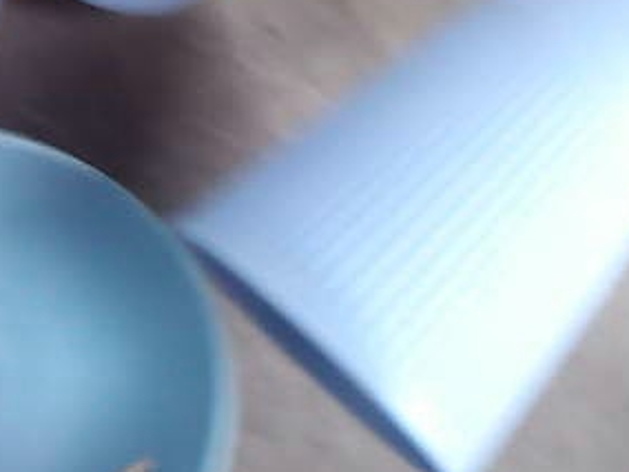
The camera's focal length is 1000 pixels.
the spot at pixel column 457, row 402 depth from viewpoint: 16 cm
the spot at pixel column 34, row 72 depth from viewpoint: 34 cm
the spot at pixel column 96, row 340 depth from viewpoint: 29 cm
the spot at pixel column 189, row 448 depth from viewpoint: 27 cm
the spot at pixel column 291, row 282 depth from viewpoint: 16 cm
the spot at pixel column 446, row 335 depth from viewpoint: 16 cm
estimated depth of the spot at pixel column 249, row 408: 34 cm
